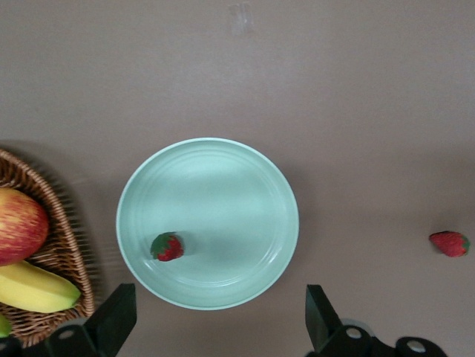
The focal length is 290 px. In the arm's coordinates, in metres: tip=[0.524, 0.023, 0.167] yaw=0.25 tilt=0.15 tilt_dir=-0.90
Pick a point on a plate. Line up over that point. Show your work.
Plate: at (208, 223)
Spot straight below the gripper: (221, 203)
Offset right in the image ≈ -0.016 m
Offset up in the image ≈ -0.024 m
Image right, in the arm's axes = (cos(yaw), sin(yaw)) = (cos(0.25), sin(0.25)) = (0.969, 0.247)
Image up, in the arm's axes = (-sin(yaw), cos(yaw)) = (-0.247, 0.969)
Move = offset right × image right + offset up × image up = -0.016 × (0.969, 0.247) + (-0.024) × (-0.247, 0.969) = (-0.010, -0.027) m
New position = tip + move = (0.524, 0.023) + (-0.010, -0.027) = (0.514, -0.004) m
Distance to move = √((-0.010)² + (-0.027)²) = 0.029 m
Lined up before the move (within 0.02 m)? 0.029 ≥ 0.02, so no
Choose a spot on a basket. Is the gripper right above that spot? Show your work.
Basket: at (64, 253)
Spot straight below the gripper: (221, 203)
Offset right in the image ≈ -0.177 m
Offset up in the image ≈ -0.047 m
Image right, in the arm's axes = (cos(yaw), sin(yaw)) = (cos(0.25), sin(0.25)) = (0.969, 0.247)
Image up, in the arm's axes = (-sin(yaw), cos(yaw)) = (-0.247, 0.969)
Move = offset right × image right + offset up × image up = -0.177 × (0.969, 0.247) + (-0.047) × (-0.247, 0.969) = (-0.160, -0.089) m
New position = tip + move = (0.524, 0.023) + (-0.160, -0.089) = (0.364, -0.066) m
Distance to move = √((-0.160)² + (-0.089)²) = 0.183 m
Lined up (within 0.02 m)? 0.183 ≥ 0.02, so no
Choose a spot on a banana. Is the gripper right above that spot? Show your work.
Banana: at (33, 289)
Spot straight below the gripper: (221, 203)
Offset right in the image ≈ -0.193 m
Offset up in the image ≈ -0.068 m
Image right, in the arm's axes = (cos(yaw), sin(yaw)) = (cos(0.25), sin(0.25)) = (0.969, 0.247)
Image up, in the arm's axes = (-sin(yaw), cos(yaw)) = (-0.247, 0.969)
Move = offset right × image right + offset up × image up = -0.193 × (0.969, 0.247) + (-0.068) × (-0.247, 0.969) = (-0.170, -0.114) m
New position = tip + move = (0.524, 0.023) + (-0.170, -0.114) = (0.354, -0.091) m
Distance to move = √((-0.170)² + (-0.114)²) = 0.205 m
Lined up (within 0.02 m)? 0.205 ≥ 0.02, so no
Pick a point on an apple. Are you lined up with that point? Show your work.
Apple: at (19, 225)
Spot straight below the gripper: (221, 203)
Offset right in the image ≈ -0.185 m
Offset up in the image ≈ 0.005 m (measured in the arm's xy plane; from this camera angle, the point appears below the landing spot)
Image right, in the arm's axes = (cos(yaw), sin(yaw)) = (cos(0.25), sin(0.25)) = (0.969, 0.247)
Image up, in the arm's axes = (-sin(yaw), cos(yaw)) = (-0.247, 0.969)
Move = offset right × image right + offset up × image up = -0.185 × (0.969, 0.247) + 0.005 × (-0.247, 0.969) = (-0.180, -0.041) m
New position = tip + move = (0.524, 0.023) + (-0.180, -0.041) = (0.344, -0.018) m
Distance to move = √((-0.180)² + (-0.041)²) = 0.185 m
Lined up (within 0.02 m)? 0.185 ≥ 0.02, so no
